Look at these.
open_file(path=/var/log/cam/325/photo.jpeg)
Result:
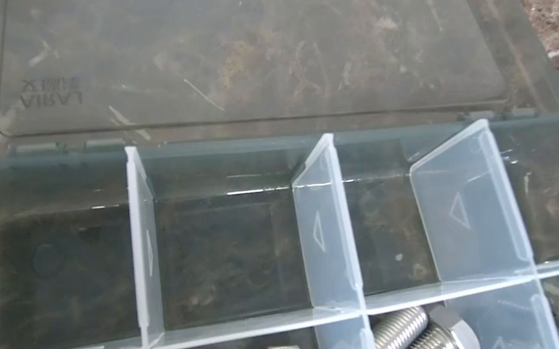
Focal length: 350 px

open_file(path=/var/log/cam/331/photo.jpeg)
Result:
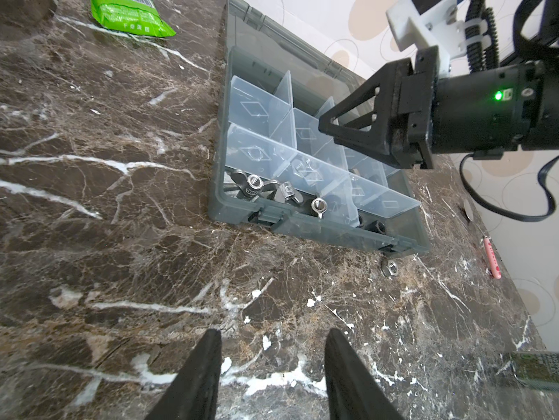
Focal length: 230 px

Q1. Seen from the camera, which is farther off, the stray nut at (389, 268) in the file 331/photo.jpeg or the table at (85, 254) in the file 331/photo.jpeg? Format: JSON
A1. {"result": "stray nut"}

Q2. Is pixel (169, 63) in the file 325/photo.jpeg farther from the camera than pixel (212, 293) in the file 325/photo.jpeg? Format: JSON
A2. {"result": true}

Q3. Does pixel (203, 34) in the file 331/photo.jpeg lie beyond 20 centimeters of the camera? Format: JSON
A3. {"result": true}

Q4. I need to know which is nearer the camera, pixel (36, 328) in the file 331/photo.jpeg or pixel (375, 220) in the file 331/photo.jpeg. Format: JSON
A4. {"result": "pixel (36, 328) in the file 331/photo.jpeg"}

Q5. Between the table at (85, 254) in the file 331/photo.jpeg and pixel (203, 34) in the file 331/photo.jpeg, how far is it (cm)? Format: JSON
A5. {"result_cm": 31.7}

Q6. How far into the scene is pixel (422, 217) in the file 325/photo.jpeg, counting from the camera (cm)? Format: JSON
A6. {"result_cm": 19.7}

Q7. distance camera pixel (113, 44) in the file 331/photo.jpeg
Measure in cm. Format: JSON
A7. {"result_cm": 24.7}

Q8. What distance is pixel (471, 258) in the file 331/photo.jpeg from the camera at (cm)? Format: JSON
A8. {"result_cm": 49.7}

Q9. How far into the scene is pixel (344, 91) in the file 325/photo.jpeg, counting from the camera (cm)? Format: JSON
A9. {"result_cm": 21.7}

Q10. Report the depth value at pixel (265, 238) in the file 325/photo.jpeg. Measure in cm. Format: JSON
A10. {"result_cm": 17.5}

